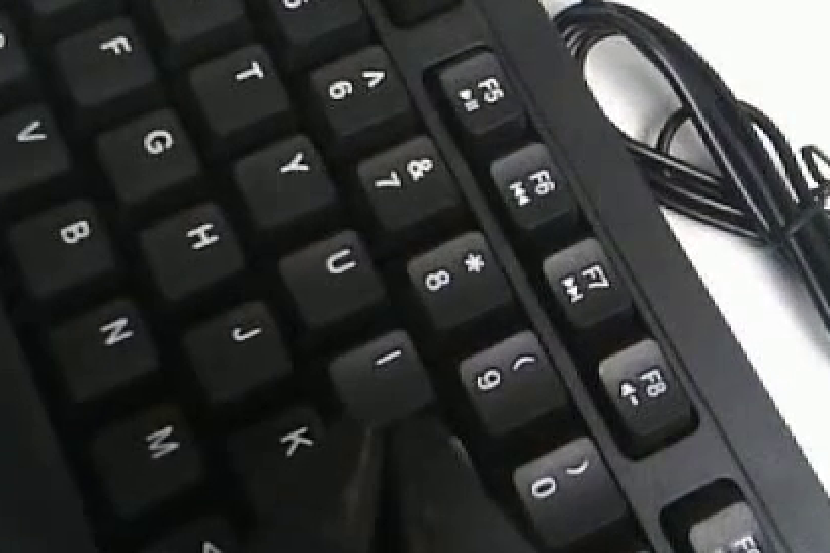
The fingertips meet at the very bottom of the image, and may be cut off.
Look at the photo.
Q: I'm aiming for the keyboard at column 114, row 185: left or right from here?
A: left
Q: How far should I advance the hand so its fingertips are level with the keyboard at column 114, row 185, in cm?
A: 6.0
